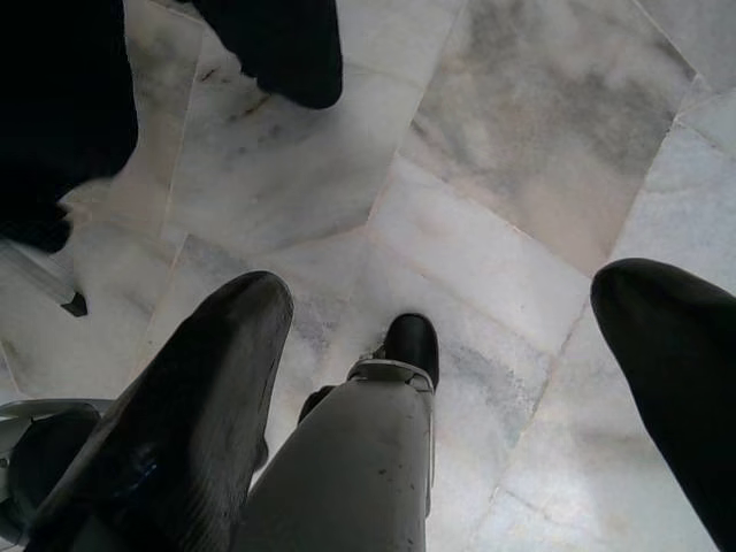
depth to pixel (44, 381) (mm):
648
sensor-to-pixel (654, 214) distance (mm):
571
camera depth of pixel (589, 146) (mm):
574
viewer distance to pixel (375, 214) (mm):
598
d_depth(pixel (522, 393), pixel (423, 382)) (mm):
231
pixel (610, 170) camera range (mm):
573
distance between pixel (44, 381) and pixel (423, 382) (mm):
581
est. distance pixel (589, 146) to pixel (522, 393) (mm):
325
